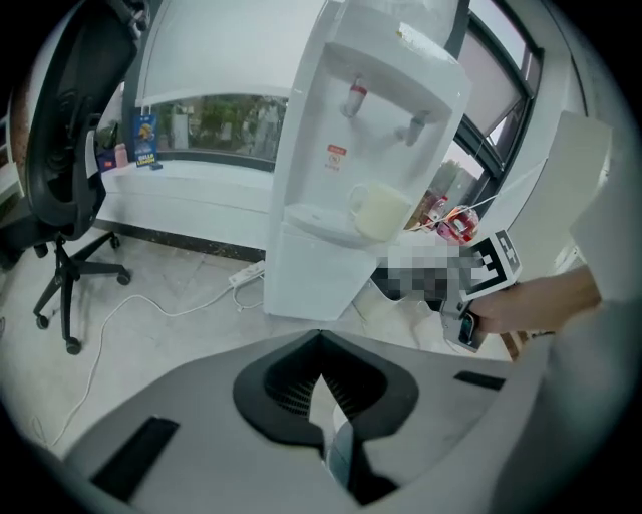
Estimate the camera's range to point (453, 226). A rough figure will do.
0.78 m
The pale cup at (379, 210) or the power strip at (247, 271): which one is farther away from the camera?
the power strip
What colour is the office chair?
Black.
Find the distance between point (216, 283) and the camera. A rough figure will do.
0.59 m
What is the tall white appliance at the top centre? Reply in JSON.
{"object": "water dispenser"}
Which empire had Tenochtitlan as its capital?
Tenochtitlan was the capital of the Aztec Empire.
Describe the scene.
A wide-angle view shows an indoor room with a water dispenser standing near some windows and a wheeled office chair on the left. A white cable runs across the pale floor, and an arm reaches in from the right holding a device with a black-and-white marker. Part of the gripper fills the bottom of the picture.
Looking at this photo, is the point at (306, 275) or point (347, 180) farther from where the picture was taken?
the point at (306, 275)
